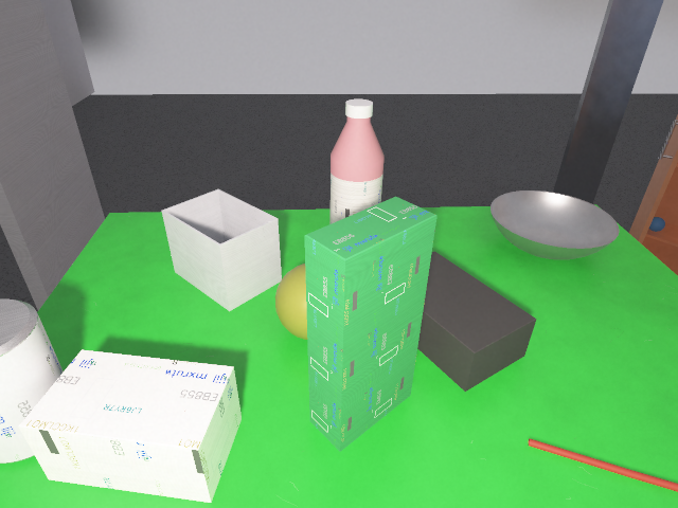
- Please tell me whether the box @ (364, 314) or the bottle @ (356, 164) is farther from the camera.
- The bottle.
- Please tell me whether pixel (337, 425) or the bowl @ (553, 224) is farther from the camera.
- The bowl @ (553, 224).
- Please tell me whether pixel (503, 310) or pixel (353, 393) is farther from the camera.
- Pixel (503, 310).
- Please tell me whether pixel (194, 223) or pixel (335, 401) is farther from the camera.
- Pixel (194, 223).
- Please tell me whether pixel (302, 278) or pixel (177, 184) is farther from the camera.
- Pixel (177, 184).
